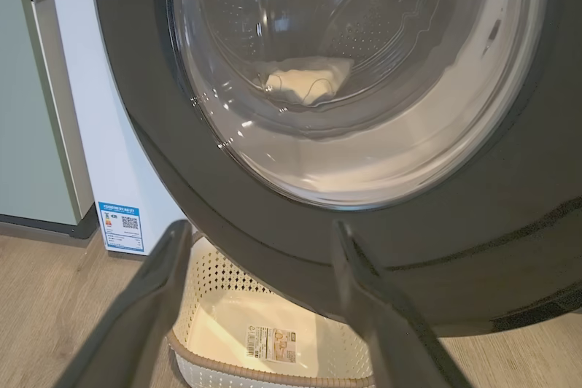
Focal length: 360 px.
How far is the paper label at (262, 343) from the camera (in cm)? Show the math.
Physical span ≈ 7.5 cm
Edges: (246, 341), (294, 347)
Span in the image = √((294 - 246)² + (347 - 341)²) = 48 px
Distance = focal length · physical span / span in the image = 360 · 7.5 / 48 = 56.2 cm
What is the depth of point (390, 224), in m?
0.257
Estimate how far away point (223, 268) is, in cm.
58.2
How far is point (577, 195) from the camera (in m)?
0.176
